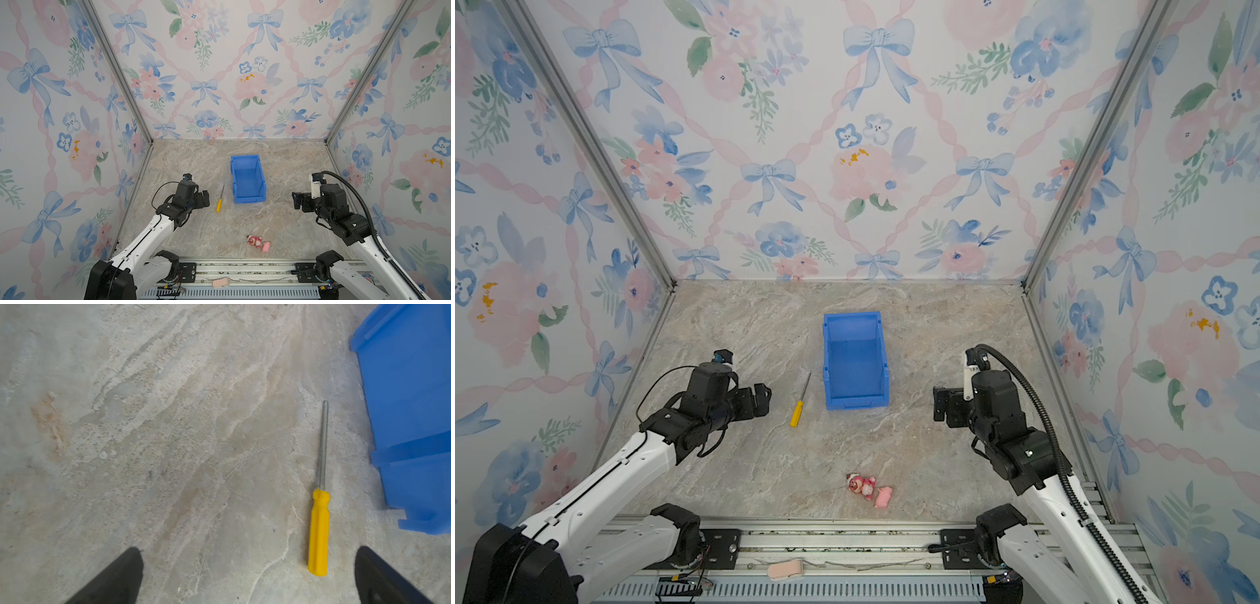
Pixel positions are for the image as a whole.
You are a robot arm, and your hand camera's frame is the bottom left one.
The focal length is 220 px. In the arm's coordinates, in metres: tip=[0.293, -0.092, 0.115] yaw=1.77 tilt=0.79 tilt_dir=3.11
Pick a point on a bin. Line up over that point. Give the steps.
Bin: pixel (415, 384)
Going straight down, the gripper lands at: (220, 530)
Gap right in the image ≈ 0.162 m
Gap up in the image ≈ 0.114 m
Image right, in the arm's axes = (cos(yaw), sin(yaw)) = (cos(1.77), sin(1.77)) = (-0.198, 0.980)
Image up, in the arm's axes = (-sin(yaw), cos(yaw)) = (-0.980, -0.198)
Move = gap right · image right + gap up · image up = 0.162 · (-0.198, 0.980) + 0.114 · (-0.980, -0.198) = (-0.144, 0.136) m
Target = tip + move = (0.293, -0.092) + (-0.144, 0.136) = (0.149, 0.044) m
Length of the move = √((-0.144)² + 0.136²) = 0.198 m
Lined up before the move (within 0.02 m)? 0.198 ≥ 0.02, so no
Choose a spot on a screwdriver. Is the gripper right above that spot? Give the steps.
Screwdriver: pixel (319, 503)
Going straight down, the gripper lands at: (220, 530)
Gap right in the image ≈ 0.090 m
Gap up in the image ≈ 0.021 m
Image right, in the arm's axes = (cos(yaw), sin(yaw)) = (cos(1.77), sin(1.77)) = (-0.198, 0.980)
Image up, in the arm's axes = (-sin(yaw), cos(yaw)) = (-0.980, -0.198)
Move = gap right · image right + gap up · image up = 0.090 · (-0.198, 0.980) + 0.021 · (-0.980, -0.198) = (-0.038, 0.084) m
Target = tip + move = (0.293, -0.092) + (-0.038, 0.084) = (0.255, -0.008) m
Length of the move = √((-0.038)² + 0.084²) = 0.092 m
Lined up (within 0.02 m)? 0.092 ≥ 0.02, so no
